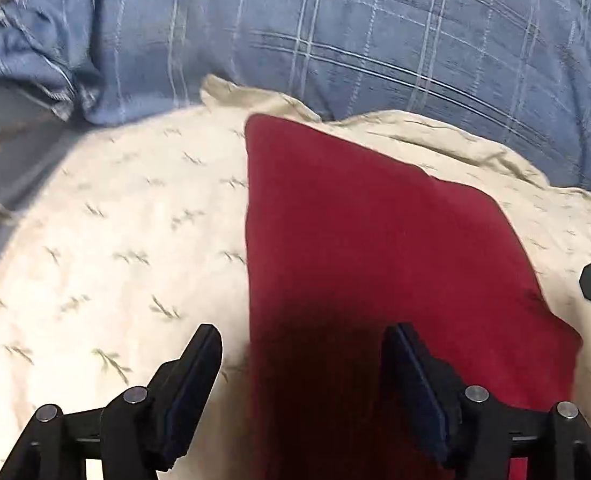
Question: Range to pixel 316,14?
Answer: About 11.4 in.

Question: pixel 391,92 further than 10 in from cam
Answer: Yes.

Question: Say the depth of pixel 311,39.
Answer: About 11.9 in.

